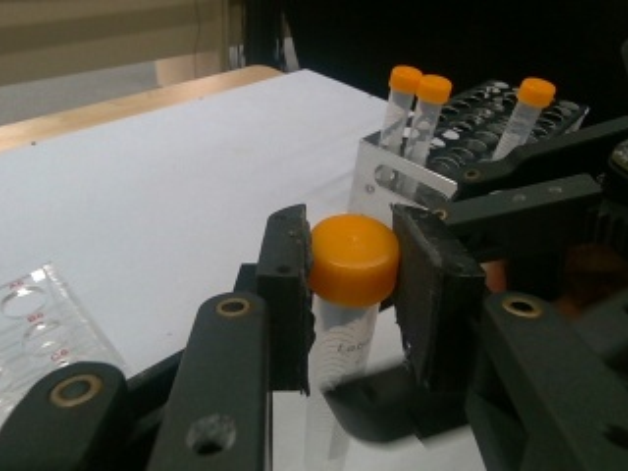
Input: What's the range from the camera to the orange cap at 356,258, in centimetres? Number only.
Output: 9.9
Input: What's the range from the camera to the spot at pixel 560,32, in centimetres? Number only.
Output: 88.4
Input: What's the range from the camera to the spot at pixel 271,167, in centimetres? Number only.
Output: 42.0
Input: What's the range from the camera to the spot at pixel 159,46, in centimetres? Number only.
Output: 159.9
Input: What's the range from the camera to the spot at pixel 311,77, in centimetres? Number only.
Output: 63.6
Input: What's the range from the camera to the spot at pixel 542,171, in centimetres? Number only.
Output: 13.6
